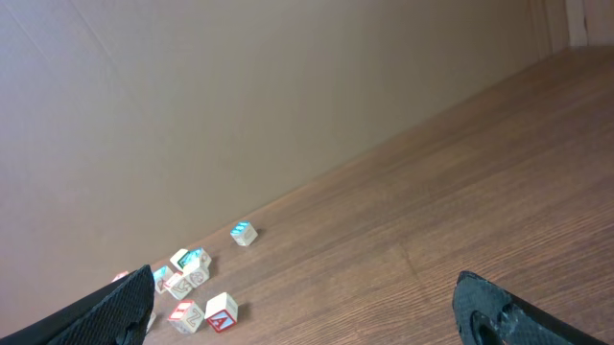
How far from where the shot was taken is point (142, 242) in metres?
0.667

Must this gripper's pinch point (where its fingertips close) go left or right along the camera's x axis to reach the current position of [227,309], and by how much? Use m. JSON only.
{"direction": "left", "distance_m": 0.093}

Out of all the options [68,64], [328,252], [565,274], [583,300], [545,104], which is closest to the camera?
[583,300]

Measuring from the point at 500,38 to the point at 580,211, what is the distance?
416 mm

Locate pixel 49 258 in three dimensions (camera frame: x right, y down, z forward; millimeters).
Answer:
(-546, 186, 660)

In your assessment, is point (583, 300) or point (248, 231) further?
point (248, 231)

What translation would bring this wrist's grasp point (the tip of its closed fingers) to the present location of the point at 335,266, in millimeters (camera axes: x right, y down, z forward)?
(39, 84, 292)

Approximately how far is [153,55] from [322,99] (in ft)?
1.003

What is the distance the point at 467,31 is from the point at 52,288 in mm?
1015

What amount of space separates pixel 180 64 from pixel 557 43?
27.70 inches

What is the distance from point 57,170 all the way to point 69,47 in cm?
23.3

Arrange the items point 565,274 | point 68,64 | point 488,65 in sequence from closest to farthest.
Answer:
1. point 565,274
2. point 68,64
3. point 488,65

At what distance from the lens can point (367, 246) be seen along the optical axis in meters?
0.389

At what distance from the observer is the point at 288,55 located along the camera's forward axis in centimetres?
55.0

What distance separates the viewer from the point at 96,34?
51.4cm

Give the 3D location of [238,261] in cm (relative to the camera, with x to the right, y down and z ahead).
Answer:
(-10.8, 14.8, 51.2)

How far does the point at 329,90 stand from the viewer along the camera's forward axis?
1.905 feet

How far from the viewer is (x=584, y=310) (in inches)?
8.71

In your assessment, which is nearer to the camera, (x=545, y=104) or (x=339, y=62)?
(x=545, y=104)

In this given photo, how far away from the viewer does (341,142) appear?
62.1 cm

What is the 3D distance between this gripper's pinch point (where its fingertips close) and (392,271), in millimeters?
269

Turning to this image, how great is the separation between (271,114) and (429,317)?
43.1 cm

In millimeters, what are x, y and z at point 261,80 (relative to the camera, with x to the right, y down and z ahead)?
(-77, -165, 563)

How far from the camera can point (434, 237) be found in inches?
13.70

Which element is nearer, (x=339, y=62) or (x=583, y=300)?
(x=583, y=300)

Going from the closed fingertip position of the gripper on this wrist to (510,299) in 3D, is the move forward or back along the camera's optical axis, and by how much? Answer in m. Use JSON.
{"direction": "back", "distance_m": 0.022}

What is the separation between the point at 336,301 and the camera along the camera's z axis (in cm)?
34.0
